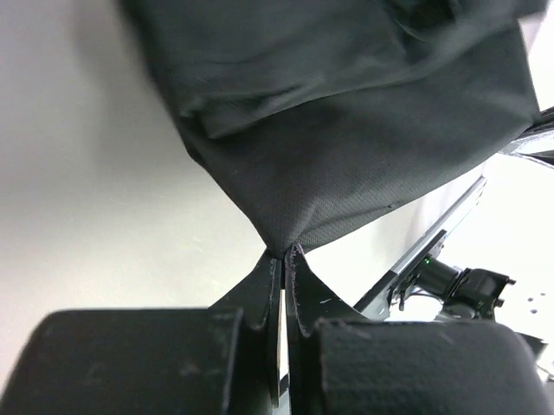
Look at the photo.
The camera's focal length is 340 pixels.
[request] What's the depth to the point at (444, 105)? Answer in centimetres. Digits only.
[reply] 21.4
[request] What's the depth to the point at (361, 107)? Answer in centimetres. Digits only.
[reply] 19.8
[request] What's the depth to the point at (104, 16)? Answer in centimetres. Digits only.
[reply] 12.0
